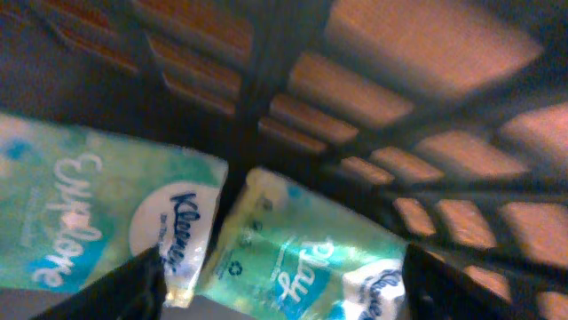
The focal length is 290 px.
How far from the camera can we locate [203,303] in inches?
4.74

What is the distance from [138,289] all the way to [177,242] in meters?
0.02

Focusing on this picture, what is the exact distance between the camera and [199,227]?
10.0cm

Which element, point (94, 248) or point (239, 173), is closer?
point (94, 248)

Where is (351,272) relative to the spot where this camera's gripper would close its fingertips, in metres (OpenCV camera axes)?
(0.027, 0.011, 0.019)

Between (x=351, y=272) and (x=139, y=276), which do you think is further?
(x=351, y=272)

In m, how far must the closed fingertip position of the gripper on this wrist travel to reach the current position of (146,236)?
0.05

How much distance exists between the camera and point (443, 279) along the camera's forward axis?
7.4 cm

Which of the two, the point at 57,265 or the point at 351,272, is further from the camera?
the point at 351,272

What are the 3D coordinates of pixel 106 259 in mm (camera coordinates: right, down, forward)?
(-60, 33, 95)

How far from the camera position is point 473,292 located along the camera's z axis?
2.60 inches

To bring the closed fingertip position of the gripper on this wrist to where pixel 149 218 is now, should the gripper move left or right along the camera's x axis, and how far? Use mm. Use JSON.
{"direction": "left", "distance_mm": 45}

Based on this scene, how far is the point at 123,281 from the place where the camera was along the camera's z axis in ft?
0.24

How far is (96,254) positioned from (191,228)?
0.104 ft

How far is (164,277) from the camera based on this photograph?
0.10m

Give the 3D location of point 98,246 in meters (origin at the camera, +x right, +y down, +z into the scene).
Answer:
(-0.062, 0.029, 0.095)

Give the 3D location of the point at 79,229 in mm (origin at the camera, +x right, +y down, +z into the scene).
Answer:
(-68, 23, 94)

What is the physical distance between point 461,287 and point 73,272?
11.5cm

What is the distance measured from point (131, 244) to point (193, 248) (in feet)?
0.07

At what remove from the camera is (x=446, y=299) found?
70 millimetres

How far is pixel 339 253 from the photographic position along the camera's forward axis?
0.11m

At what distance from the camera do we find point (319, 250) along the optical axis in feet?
0.37

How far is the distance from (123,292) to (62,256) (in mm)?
38
